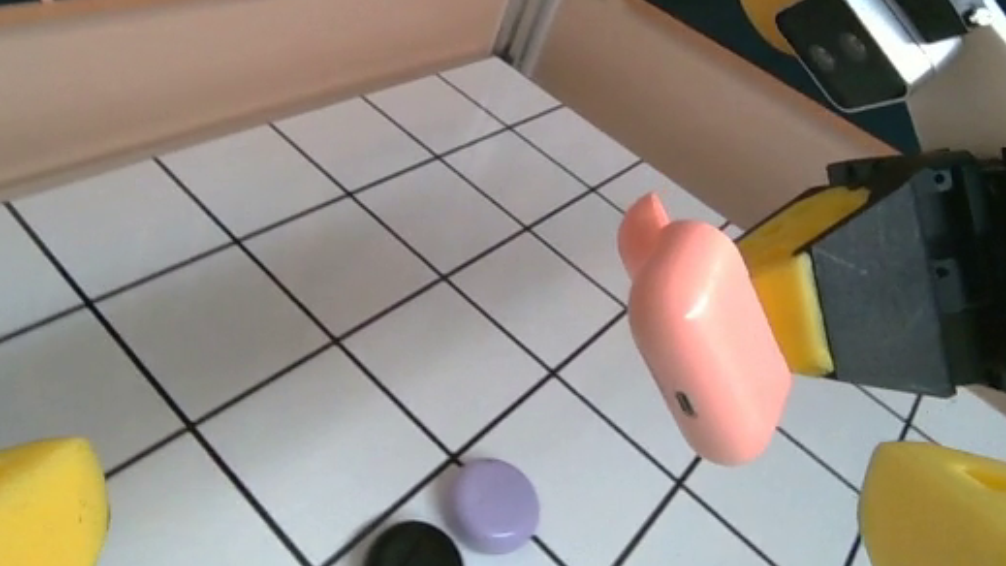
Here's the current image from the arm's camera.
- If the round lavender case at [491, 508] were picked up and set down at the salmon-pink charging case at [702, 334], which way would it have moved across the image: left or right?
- right
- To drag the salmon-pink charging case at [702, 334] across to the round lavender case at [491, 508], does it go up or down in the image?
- down
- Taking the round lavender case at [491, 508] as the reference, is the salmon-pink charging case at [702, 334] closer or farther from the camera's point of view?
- closer
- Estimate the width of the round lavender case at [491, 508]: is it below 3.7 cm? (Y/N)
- N
